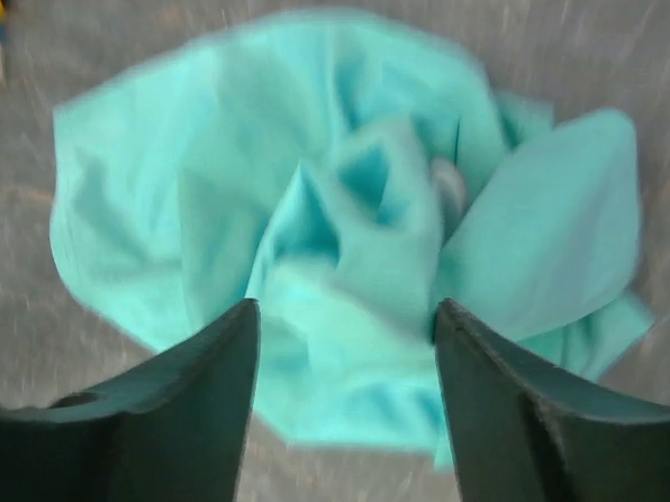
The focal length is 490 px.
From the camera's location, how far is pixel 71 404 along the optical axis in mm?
73

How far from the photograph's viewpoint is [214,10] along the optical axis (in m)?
0.36

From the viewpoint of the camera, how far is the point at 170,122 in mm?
344

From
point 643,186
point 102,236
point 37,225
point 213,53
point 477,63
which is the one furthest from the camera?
point 37,225

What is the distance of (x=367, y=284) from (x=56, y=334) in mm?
289

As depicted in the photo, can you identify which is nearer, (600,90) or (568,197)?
(568,197)

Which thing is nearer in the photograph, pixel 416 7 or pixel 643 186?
pixel 643 186

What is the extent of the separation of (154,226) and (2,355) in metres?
0.18

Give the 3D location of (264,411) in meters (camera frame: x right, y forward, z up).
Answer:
(-0.042, 0.291, -0.096)

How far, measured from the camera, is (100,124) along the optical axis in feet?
1.24

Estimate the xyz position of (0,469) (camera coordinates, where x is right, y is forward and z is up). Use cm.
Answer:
(-3.1, 4.5, -2.0)

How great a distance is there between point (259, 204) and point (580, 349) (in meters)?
0.21

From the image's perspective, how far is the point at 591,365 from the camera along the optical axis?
0.24 m

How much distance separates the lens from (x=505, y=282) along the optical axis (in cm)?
20.9

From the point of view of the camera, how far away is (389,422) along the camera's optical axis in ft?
0.89

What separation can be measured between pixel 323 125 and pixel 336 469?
0.706 feet

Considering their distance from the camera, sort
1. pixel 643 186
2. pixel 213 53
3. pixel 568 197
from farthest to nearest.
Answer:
pixel 213 53
pixel 643 186
pixel 568 197

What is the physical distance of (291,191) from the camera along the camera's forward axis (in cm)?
24.8

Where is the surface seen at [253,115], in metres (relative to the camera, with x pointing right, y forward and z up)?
(-0.051, 0.310, 0.086)

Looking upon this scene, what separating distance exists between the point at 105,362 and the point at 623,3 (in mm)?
410

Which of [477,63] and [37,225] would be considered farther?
[37,225]

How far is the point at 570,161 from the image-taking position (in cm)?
21.7

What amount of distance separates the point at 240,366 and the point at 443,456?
0.567ft
